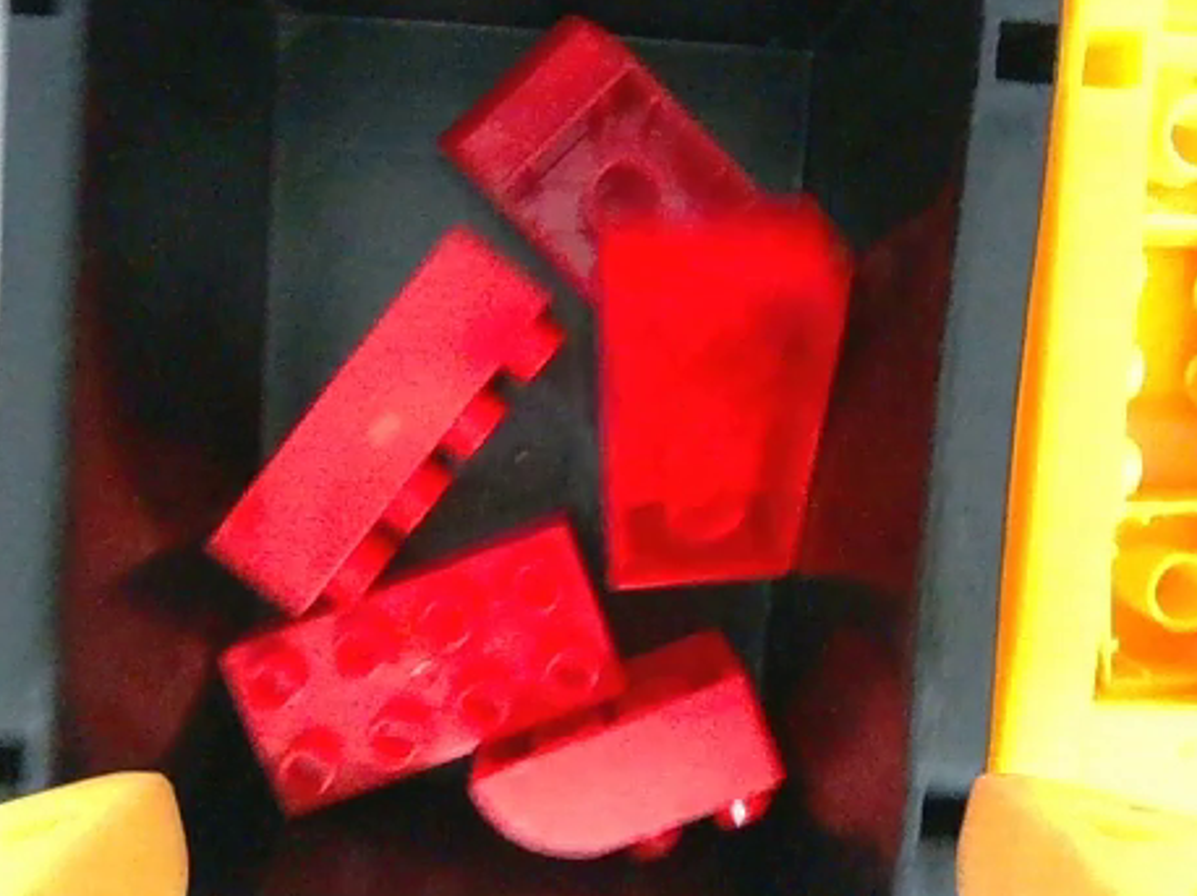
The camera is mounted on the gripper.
the red lego near (406, 411) breadth = 0.025 m
longest side of the red lego near (406, 411) = 0.063 m
camera range to the black rectangular plastic bin = 0.175 m
depth at the red lego near (406, 411) = 0.159 m
